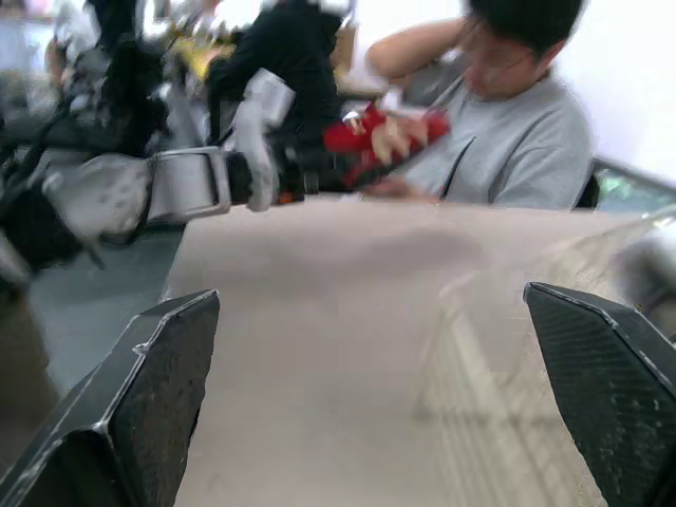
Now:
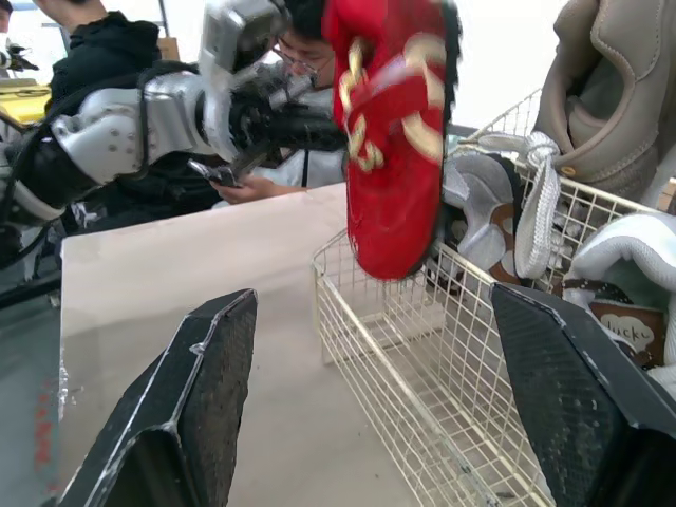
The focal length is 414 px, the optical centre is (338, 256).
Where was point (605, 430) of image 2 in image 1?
on the gripper
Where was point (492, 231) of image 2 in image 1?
out of view
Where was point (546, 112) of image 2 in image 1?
out of view
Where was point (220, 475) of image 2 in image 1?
on the gripper
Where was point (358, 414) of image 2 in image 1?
[449, 488]
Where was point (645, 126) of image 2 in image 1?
out of view
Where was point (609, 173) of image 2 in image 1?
out of view
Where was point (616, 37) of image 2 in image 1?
out of view
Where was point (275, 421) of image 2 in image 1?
[346, 453]
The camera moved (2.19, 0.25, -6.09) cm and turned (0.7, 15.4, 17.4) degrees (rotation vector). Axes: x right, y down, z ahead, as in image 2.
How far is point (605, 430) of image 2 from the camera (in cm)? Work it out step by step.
Same point in image 1: it moves with the camera, so can't triangulate
Estimated depth ≈ 6.0 cm
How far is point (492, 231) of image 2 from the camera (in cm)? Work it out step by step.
Same point in image 1: out of view, so can't triangulate
Estimated depth ≈ 24.5 cm
